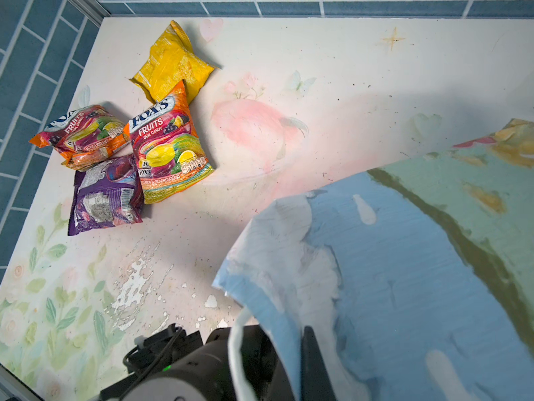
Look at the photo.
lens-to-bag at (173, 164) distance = 35.1 centimetres
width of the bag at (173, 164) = 10.5 centimetres
